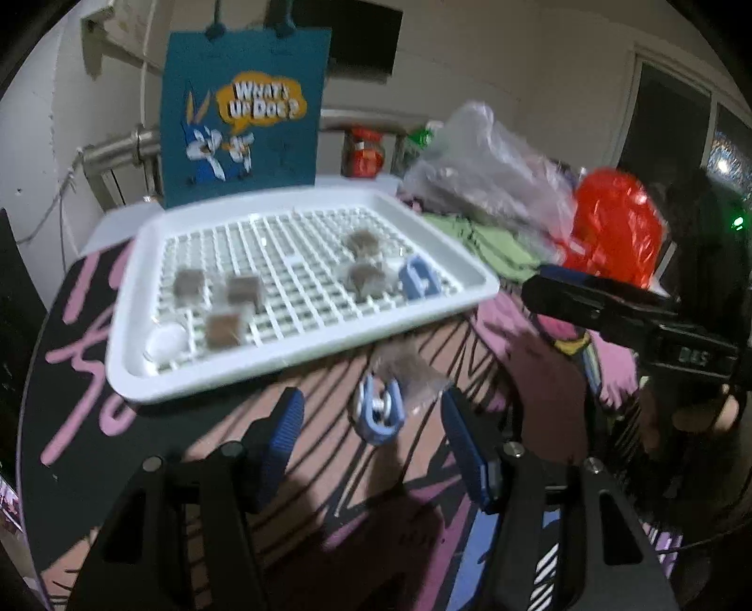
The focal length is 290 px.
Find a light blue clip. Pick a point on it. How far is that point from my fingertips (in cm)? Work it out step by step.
Where the fingertips would meet: at (371, 392), depth ≈ 13.1 cm
Light blue clip: at (421, 283), depth ≈ 23.9 cm
Ahead = object depth - fingertip depth = 23.9 - 13.1 = 10.8 cm
Right of the fingertips ≈ 4.2 cm
Down from the fingertips ≈ -6.4 cm
Straight-line distance = √(ahead² + right² + down²) = √(10.8² + 4.2² + (-6.4)²) = 13.2 cm
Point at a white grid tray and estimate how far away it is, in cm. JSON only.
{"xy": [285, 236], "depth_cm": 29.5}
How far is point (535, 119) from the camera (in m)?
1.72
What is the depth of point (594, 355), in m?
0.25
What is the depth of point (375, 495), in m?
0.14
